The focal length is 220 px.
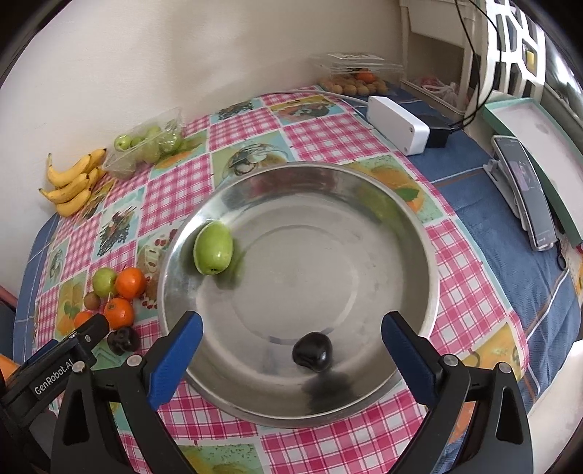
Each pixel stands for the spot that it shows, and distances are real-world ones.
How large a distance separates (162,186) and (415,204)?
0.354 metres

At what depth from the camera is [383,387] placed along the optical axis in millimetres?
110

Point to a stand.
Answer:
[508,187]

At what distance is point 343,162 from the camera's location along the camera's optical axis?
0.261 metres

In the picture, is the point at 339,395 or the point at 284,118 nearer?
the point at 339,395

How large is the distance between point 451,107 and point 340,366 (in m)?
0.541

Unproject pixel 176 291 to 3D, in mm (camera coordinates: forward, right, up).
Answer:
(182, -104, -37)

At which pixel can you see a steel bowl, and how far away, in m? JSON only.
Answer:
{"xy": [430, 277], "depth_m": 0.138}

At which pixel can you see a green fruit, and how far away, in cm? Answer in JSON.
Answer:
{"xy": [213, 249], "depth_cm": 18.5}

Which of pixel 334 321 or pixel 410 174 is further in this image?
pixel 410 174

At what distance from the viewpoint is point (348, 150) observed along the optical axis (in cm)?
27.2

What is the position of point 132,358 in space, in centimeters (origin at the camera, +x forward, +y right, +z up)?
(6.3, -6.1, -4.2)

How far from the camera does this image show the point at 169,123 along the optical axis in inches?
14.46

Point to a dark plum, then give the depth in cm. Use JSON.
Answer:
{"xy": [312, 352], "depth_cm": 14.1}

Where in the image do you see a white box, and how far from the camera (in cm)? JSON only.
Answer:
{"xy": [397, 124], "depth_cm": 24.4}

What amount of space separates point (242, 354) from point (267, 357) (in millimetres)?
21

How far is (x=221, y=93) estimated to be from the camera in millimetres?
394

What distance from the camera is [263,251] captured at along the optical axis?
0.213 meters

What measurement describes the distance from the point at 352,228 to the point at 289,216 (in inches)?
2.56

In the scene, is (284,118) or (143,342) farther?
(284,118)

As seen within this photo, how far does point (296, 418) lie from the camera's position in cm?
10.9

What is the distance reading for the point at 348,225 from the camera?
0.210 m
